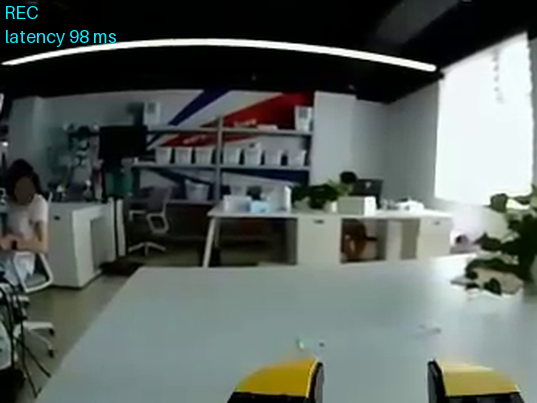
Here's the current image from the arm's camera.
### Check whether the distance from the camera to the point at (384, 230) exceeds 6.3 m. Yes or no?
No

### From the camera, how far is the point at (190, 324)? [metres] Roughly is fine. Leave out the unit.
0.7

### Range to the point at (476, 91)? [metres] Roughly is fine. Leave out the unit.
3.3

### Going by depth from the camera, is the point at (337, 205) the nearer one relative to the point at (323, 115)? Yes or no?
Yes

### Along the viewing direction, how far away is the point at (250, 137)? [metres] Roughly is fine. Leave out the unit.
4.8

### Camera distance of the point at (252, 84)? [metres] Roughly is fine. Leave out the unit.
5.0

